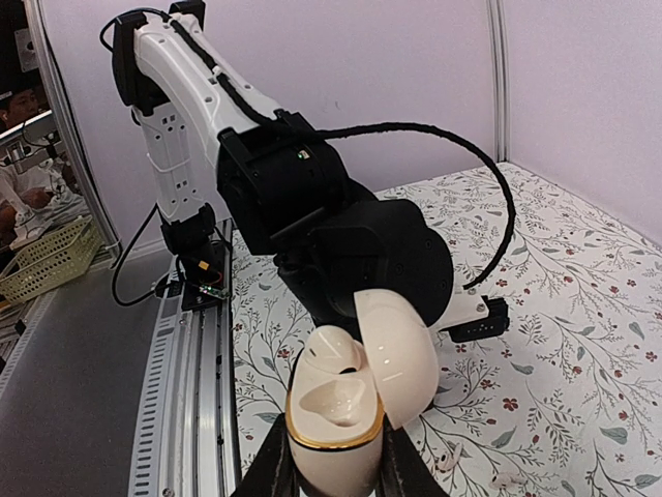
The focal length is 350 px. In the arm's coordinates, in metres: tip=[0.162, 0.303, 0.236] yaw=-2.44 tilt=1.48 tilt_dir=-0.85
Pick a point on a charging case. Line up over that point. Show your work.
Charging case: at (334, 411)
Where the gripper would land: (336, 427)
Offset right in the image: about 0.003 m
Offset up in the image: about -0.009 m, after correcting for the viewing angle (in raw pixels, the point is above the landing spot)
Image right, in the arm's axes = (cos(yaw), sin(yaw)) = (cos(-2.44), sin(-2.44)) = (-0.764, -0.645)
Image up, in the arm's axes = (-sin(yaw), cos(yaw)) = (0.645, -0.764)
Move = offset right * image right + offset up * image up = 0.003 * (-0.764, -0.645) + (-0.009) * (0.645, -0.764) = (-0.008, 0.005) m
Goal = tip + move = (0.162, 0.303) + (-0.008, 0.005) = (0.154, 0.308) m
Length of the move = sqrt((-0.008)^2 + 0.005^2) = 0.009 m
Already lined up (within 0.02 m)? 0.009 < 0.02, so yes
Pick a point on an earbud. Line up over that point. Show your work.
Earbud: at (332, 351)
Where the gripper would land: (336, 427)
Offset right in the image: about 0.004 m
Offset up in the image: about 0.007 m
Image right, in the arm's axes = (cos(yaw), sin(yaw)) = (cos(-2.44), sin(-2.44)) = (-0.764, -0.645)
Image up, in the arm's axes = (-sin(yaw), cos(yaw)) = (0.645, -0.764)
Move = offset right * image right + offset up * image up = 0.004 * (-0.764, -0.645) + 0.007 * (0.645, -0.764) = (0.001, -0.008) m
Goal = tip + move = (0.162, 0.303) + (0.001, -0.008) = (0.163, 0.295) m
Length of the move = sqrt(0.001^2 + (-0.008)^2) = 0.008 m
Already lined up (within 0.02 m)? 0.008 < 0.02, so yes
